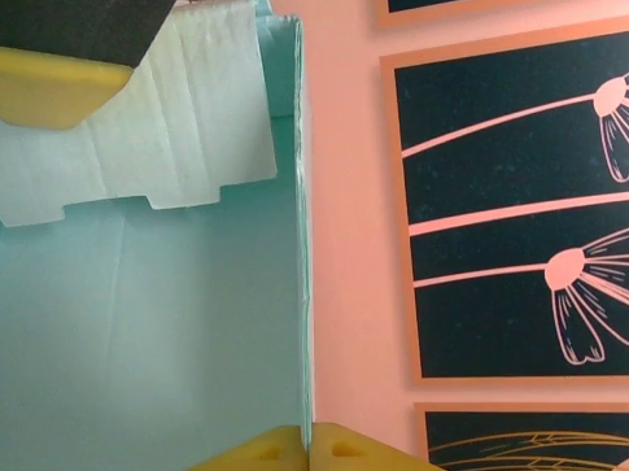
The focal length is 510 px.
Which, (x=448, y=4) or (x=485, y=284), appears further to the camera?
(x=485, y=284)

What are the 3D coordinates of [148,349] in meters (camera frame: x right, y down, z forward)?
(-0.048, 0.033, 0.145)

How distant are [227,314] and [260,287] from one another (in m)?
0.01

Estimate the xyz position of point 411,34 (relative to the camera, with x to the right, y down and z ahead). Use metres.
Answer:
(0.079, -0.163, 0.429)

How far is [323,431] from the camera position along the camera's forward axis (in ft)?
0.27

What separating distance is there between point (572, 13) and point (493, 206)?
16.0cm

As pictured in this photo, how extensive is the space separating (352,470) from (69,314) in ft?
0.35

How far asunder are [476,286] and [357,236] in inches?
4.82

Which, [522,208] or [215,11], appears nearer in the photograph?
[215,11]

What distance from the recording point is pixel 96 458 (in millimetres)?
136

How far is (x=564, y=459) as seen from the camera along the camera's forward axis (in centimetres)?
53.4

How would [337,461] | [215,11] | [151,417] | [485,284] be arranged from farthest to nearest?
[485,284] > [151,417] > [215,11] > [337,461]

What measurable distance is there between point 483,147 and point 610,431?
0.32 m

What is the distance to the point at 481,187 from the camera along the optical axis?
46.0cm

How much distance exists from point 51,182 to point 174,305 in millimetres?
48

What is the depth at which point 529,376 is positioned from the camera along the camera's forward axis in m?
0.51

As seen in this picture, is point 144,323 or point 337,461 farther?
point 144,323

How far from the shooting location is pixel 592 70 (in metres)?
0.41

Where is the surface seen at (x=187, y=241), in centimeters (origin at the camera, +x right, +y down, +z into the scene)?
(-3.8, 0.2, 15.4)

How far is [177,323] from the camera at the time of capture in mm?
148

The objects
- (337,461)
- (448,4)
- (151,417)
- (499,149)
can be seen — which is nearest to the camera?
(337,461)

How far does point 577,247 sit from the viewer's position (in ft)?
1.51

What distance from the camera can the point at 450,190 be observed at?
0.47m
